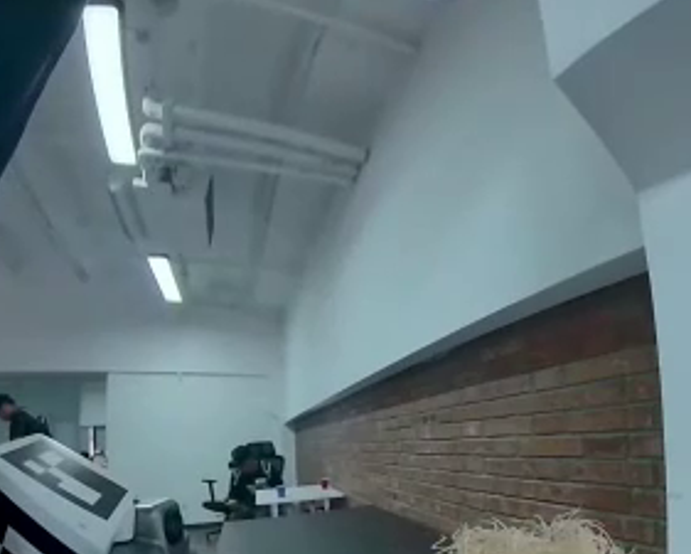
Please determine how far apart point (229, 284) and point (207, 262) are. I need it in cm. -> Approximately 51.8 cm.
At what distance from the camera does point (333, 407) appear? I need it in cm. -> Approximately 263.7 cm.
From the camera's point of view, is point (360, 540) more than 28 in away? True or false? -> true
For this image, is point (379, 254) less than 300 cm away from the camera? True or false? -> true
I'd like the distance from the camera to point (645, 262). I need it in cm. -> Approximately 49.2 cm.
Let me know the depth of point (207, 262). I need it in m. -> Roughly 4.163 m.
